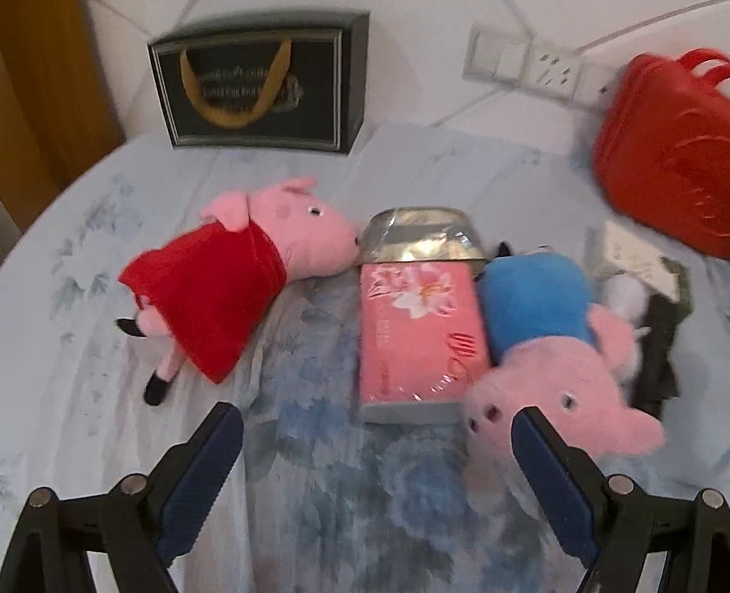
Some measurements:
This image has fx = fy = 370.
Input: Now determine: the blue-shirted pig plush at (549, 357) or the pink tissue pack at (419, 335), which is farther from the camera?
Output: The pink tissue pack
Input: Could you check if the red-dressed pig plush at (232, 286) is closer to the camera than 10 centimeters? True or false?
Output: False
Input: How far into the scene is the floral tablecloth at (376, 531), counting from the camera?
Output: 21.0 centimeters
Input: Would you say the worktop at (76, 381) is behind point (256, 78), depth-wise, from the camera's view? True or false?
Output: False
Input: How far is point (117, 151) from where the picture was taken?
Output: 49.0 centimeters
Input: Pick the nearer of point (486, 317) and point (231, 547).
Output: Point (231, 547)
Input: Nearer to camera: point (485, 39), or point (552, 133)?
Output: Point (485, 39)
